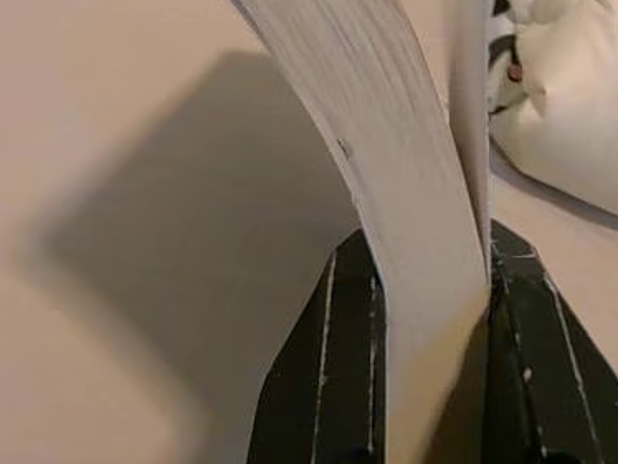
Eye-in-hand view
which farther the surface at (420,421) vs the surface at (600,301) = The surface at (600,301)
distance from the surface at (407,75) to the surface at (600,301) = 27.9 cm
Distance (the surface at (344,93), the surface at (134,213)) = 22.3 cm
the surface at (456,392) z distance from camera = 8.0 cm
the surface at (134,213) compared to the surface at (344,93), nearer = The surface at (344,93)
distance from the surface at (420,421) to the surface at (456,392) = 0.5 cm
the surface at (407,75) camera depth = 7.1 cm
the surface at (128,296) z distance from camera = 25.9 cm
